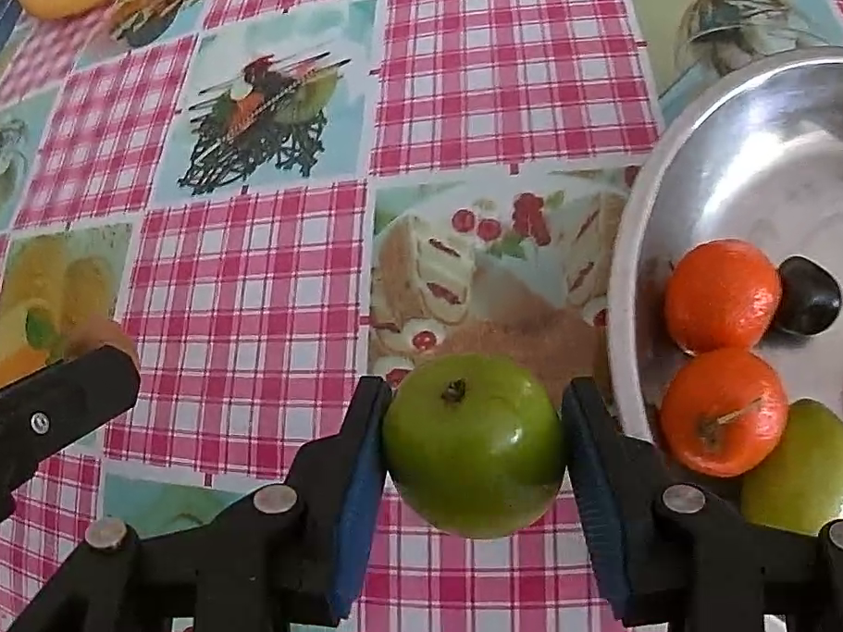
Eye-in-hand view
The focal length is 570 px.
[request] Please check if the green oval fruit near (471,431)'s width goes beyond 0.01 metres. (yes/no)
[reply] yes
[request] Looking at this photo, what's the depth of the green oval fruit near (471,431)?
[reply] 91 millimetres
